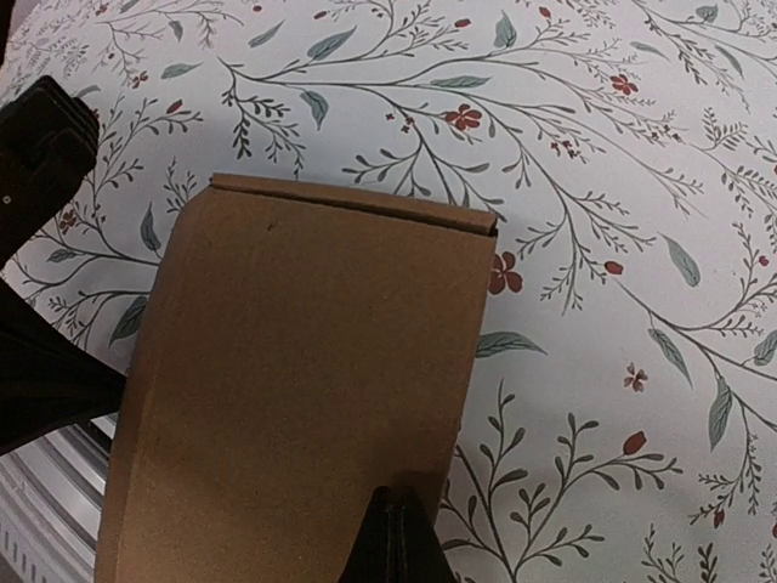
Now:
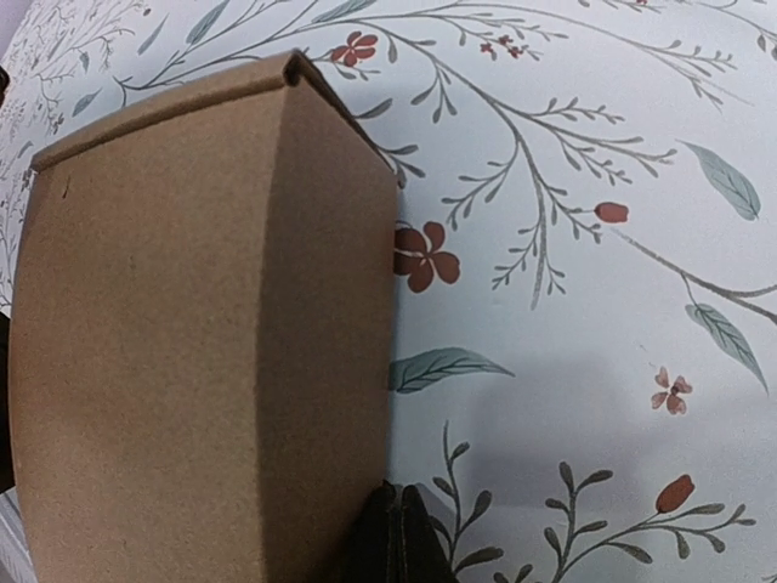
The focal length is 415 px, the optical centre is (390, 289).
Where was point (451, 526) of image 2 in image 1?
[495, 452]
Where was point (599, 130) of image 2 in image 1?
[613, 217]
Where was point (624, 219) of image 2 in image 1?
[620, 273]
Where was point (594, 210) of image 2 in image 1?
[604, 264]
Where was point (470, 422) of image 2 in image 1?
[517, 380]
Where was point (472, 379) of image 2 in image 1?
[522, 353]
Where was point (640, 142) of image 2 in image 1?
[636, 229]
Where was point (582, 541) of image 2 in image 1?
[577, 468]
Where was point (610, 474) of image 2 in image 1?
[597, 424]
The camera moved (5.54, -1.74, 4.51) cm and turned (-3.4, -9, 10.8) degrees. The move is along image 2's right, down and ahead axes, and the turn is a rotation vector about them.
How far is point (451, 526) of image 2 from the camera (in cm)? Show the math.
Same point in image 1: (495, 452)
Lens distortion: too large to triangulate
Estimated depth ~ 9.1 cm
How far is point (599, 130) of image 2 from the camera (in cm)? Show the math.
Same point in image 1: (613, 217)
Lens distortion: too large to triangulate
Estimated depth ~ 9.1 cm
